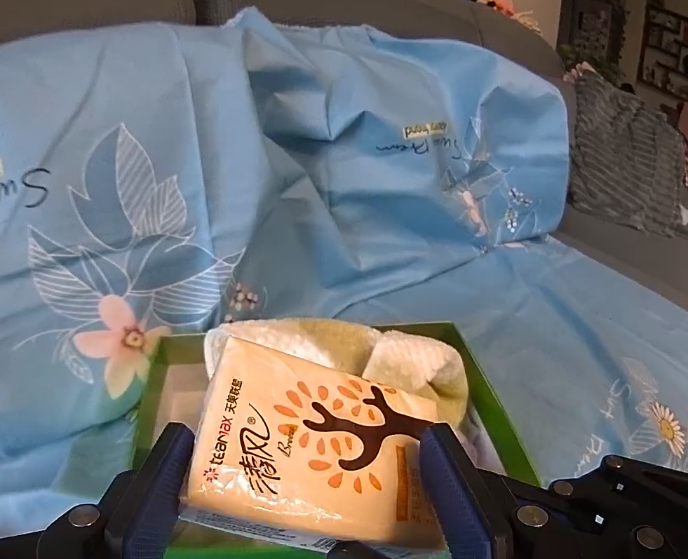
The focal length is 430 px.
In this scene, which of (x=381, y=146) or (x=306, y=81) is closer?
(x=306, y=81)

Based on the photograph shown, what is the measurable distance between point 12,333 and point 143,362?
0.384 ft

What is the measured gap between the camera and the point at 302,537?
0.309 ft

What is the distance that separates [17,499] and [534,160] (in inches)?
31.51

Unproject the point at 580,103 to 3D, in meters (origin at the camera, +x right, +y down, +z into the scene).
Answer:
(0.740, -0.558, 1.124)

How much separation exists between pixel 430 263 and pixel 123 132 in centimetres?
44.2

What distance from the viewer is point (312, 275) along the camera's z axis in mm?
515

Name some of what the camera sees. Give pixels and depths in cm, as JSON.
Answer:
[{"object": "cream tissue pack", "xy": [328, 435], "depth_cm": 10.9}, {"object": "light blue flowered sheet", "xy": [34, 259], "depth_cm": 26.5}, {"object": "striped cushion", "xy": [623, 160], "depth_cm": 106.4}, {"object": "open green box", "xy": [491, 402], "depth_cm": 31.5}]

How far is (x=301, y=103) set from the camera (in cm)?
45.3

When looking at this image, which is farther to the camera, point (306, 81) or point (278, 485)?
point (306, 81)

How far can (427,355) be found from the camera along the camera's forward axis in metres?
0.272

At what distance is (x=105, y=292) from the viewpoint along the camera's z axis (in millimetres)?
308

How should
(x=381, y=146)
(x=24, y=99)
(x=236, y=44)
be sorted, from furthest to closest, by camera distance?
1. (x=381, y=146)
2. (x=236, y=44)
3. (x=24, y=99)

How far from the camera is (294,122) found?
0.454 m

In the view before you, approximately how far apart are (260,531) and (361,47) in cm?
66.4

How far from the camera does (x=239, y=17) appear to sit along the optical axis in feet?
1.538

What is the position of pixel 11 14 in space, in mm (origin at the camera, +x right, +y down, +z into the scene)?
(-342, -298, 293)

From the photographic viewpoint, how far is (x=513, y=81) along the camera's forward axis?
1.912 ft
